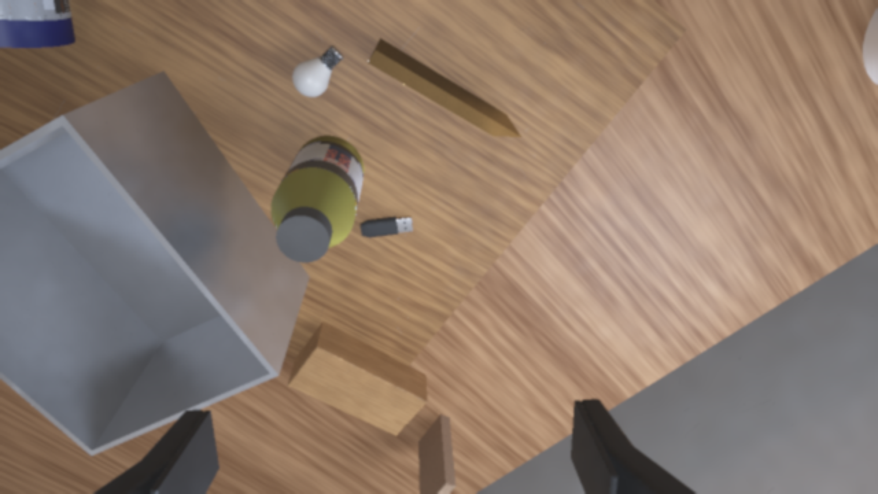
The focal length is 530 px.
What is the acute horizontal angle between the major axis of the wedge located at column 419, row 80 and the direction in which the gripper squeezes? about 31 deg
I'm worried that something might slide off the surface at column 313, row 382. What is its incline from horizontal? about 0 deg
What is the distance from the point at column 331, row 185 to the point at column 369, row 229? about 105 mm
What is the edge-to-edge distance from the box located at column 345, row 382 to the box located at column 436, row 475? about 41 mm
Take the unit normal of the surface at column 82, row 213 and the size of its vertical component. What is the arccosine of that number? about 0 deg
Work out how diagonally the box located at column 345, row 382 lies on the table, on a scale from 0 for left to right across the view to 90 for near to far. about 36 deg
